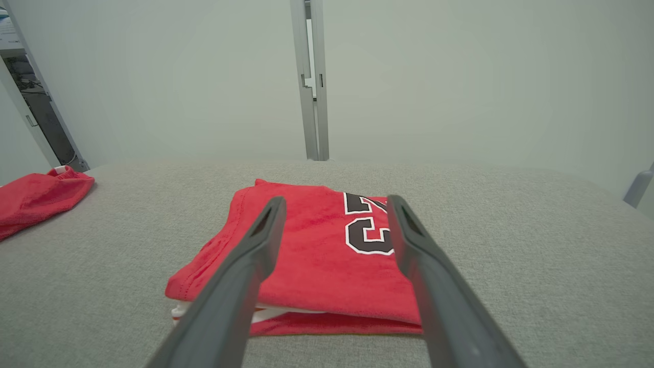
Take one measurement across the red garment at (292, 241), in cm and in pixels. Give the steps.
Actual size ~ 16.0 cm
Edge pixels: (292, 185), (294, 334)
Apparent size = sqrt((294 - 292)**2 + (334 - 185)**2) = 149 px
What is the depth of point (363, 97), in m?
0.729
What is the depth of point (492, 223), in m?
0.307
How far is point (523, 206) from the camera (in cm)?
33.9
